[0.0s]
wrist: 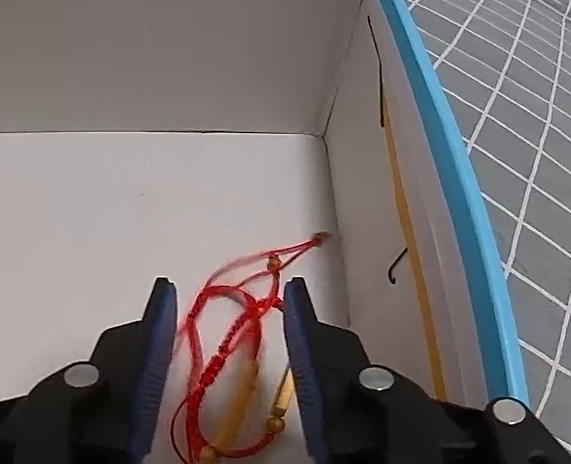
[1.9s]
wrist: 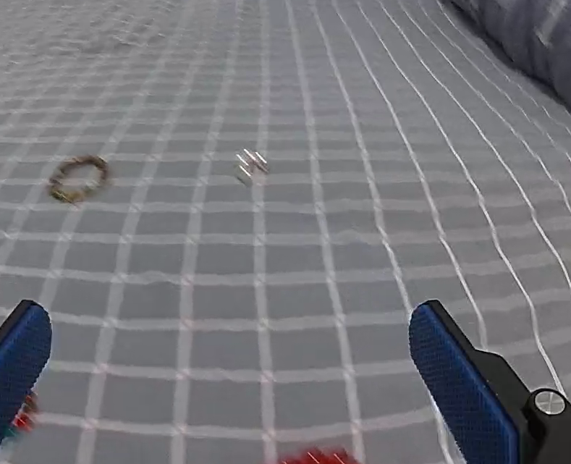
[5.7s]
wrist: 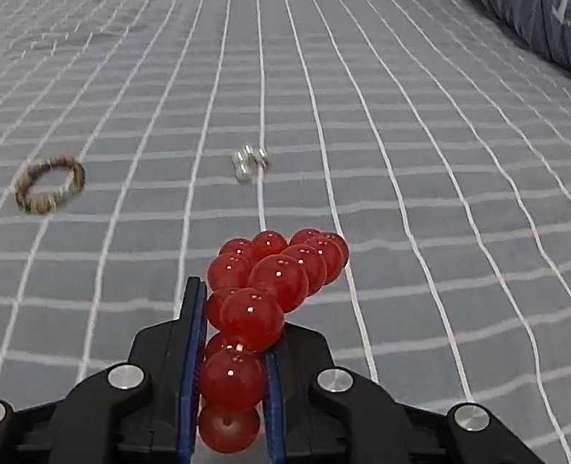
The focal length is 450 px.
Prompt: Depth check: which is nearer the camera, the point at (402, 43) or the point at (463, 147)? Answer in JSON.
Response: {"result": "point at (463, 147)"}

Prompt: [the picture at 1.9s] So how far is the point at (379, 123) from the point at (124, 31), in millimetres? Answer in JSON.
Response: {"result_mm": 478}

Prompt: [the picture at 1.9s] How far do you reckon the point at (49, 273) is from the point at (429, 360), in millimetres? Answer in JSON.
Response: {"result_mm": 274}

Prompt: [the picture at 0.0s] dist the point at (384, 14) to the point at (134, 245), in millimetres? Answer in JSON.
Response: {"result_mm": 153}

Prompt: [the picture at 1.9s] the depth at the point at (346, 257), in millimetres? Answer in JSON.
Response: {"result_mm": 325}

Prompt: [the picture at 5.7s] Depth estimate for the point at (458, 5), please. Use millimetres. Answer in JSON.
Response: {"result_mm": 725}

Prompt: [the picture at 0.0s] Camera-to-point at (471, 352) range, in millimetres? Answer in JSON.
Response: {"result_mm": 97}

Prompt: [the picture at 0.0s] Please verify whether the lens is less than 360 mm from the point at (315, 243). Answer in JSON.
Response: {"result": true}

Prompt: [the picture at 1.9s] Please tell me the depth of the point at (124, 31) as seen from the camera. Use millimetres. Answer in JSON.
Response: {"result_mm": 668}

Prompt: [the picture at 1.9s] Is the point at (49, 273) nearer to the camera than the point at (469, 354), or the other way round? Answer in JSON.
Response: {"result": "point at (469, 354)"}

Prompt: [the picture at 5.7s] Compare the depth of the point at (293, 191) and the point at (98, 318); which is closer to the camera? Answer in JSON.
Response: {"result": "point at (98, 318)"}

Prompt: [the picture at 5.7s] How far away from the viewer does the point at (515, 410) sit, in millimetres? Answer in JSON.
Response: {"result_mm": 200}

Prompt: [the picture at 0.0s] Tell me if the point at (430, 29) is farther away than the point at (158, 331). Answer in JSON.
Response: {"result": true}

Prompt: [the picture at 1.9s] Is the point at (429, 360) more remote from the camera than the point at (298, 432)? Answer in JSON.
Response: {"result": false}

